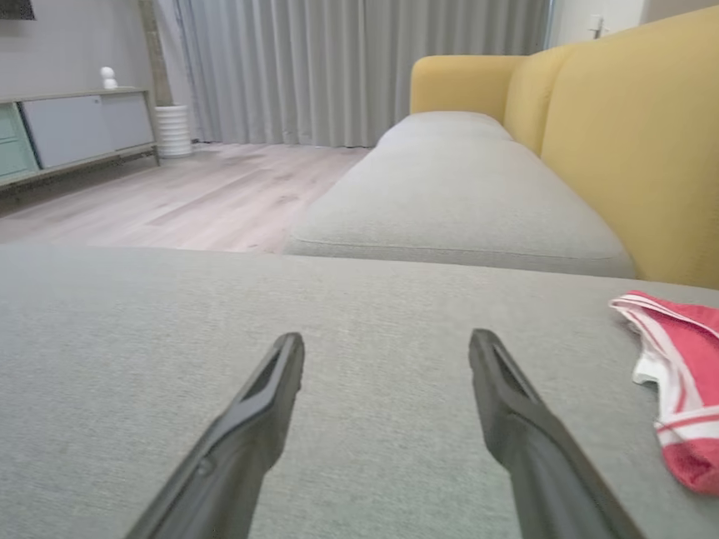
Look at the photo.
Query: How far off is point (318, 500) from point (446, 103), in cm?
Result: 284.0 cm
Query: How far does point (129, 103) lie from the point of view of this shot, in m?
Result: 2.754 m
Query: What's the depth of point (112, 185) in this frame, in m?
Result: 2.584 m
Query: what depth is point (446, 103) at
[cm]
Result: 271.3 cm
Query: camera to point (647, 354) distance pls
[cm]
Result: 27.5 cm
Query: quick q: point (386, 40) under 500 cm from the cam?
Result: yes
